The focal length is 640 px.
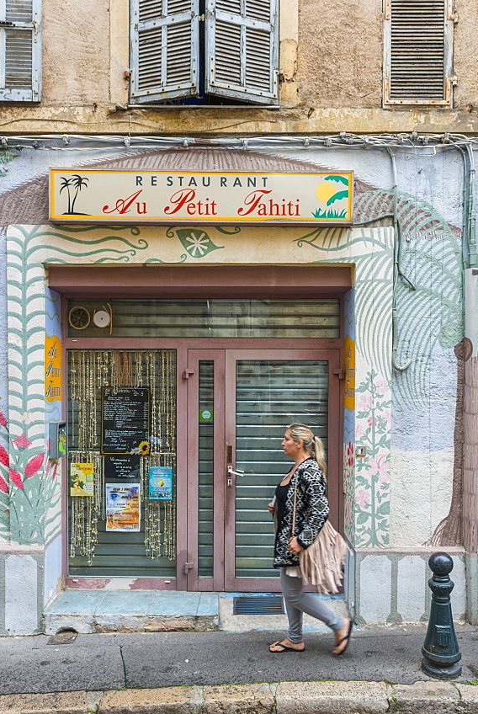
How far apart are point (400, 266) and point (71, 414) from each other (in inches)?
132

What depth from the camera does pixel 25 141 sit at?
552 cm

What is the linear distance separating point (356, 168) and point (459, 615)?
13.0 ft

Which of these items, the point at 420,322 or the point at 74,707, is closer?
the point at 74,707

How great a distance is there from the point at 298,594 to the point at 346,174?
135 inches

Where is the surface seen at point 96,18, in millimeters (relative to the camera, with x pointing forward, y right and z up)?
(5611, -1245, 2947)

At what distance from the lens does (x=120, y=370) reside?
614cm

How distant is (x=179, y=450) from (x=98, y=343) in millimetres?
1287

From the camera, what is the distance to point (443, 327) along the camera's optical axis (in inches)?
220

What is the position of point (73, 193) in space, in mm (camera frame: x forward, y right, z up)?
(5355, -1382, 1367)

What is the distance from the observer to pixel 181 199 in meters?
5.41

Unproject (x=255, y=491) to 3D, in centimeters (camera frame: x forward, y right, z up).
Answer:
(611, 16, -129)

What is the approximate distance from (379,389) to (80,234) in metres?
2.90

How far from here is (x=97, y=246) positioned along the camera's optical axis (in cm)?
552

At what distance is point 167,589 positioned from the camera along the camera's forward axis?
608cm

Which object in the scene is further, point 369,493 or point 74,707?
point 369,493

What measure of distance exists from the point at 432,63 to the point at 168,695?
552 centimetres

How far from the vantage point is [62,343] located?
238 inches

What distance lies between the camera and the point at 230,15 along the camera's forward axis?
5551mm

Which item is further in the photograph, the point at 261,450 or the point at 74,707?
the point at 261,450

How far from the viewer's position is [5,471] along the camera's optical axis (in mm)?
5516
